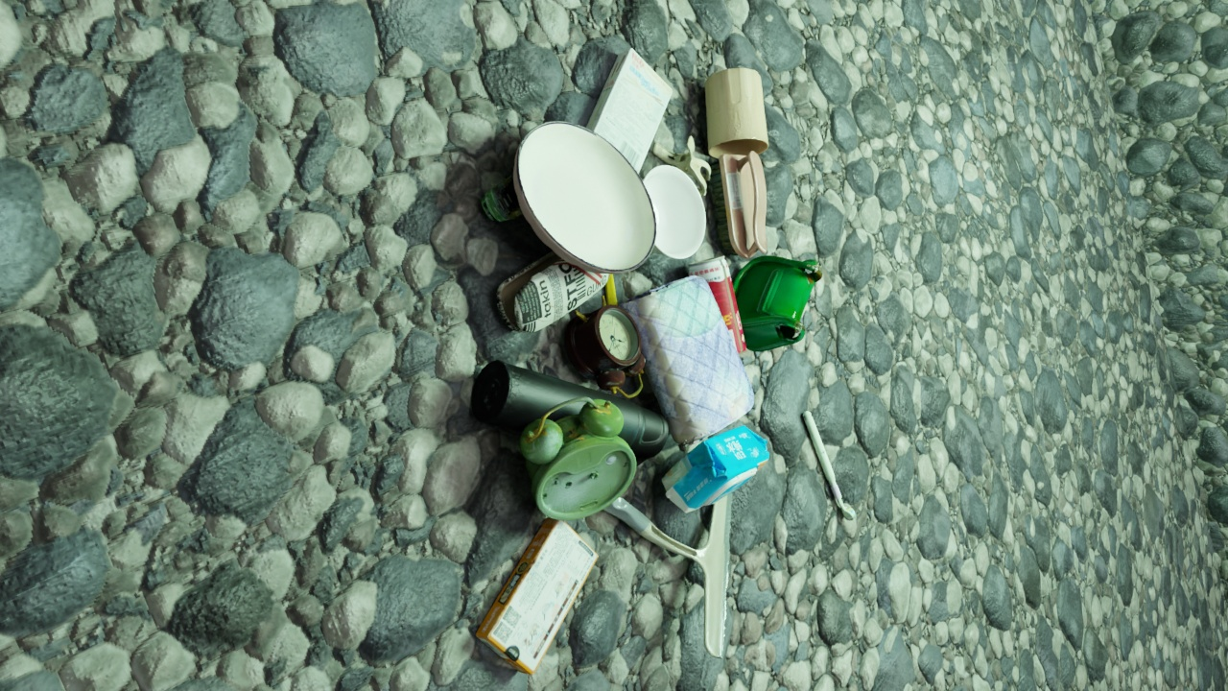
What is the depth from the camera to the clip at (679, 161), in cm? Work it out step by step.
Edges: (654, 141), (708, 188)
Real size across the line of sight: about 9.6 cm
Size in pixels = sqrt((708 - 654)^2 + (188 - 141)^2) = 72 px
Focal length: about 880 px
Depth = focal length * real size / size in pixels = 880 * 9.6 / 72 = 117.3 cm
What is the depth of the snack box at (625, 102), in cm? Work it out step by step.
Edges: (630, 48), (640, 171)
Real size across the line of sight: about 15.8 cm
Size in pixels = sqrt((640 - 630)^2 + (171 - 48)^2) = 123 px
Depth = focal length * real size / size in pixels = 880 * 15.8 / 123 = 113.0 cm
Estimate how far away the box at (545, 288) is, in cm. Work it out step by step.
Edges: (511, 328), (603, 273)
Real size across the line of sight: about 12.3 cm
Size in pixels = sqrt((603 - 511)^2 + (328 - 273)^2) = 107 px
Depth = focal length * real size / size in pixels = 880 * 12.3 / 107 = 101.2 cm
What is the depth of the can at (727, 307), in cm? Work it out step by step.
Edges: (692, 264), (746, 349)
Real size across the line of sight: about 13.4 cm
Size in pixels = sqrt((746 - 692)^2 + (349 - 264)^2) = 101 px
Depth = focal length * real size / size in pixels = 880 * 13.4 / 101 = 116.8 cm
